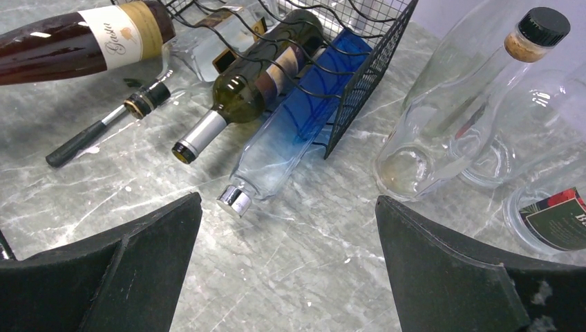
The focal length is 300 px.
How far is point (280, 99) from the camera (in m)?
0.418
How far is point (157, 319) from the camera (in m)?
0.105
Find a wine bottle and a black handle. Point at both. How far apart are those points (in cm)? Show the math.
Wine bottle: pixel (249, 86), depth ≈ 37.8 cm
Black handle: pixel (57, 158), depth ≈ 38.2 cm
Difference across the image ≈ 26.4 cm
Depth difference = 38.2 - 37.8 = 0.4 cm
Distance = √(difference across the image² + depth difference²) = √(26.4² + 0.4²) = 26.4 cm
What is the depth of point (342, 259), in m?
0.367
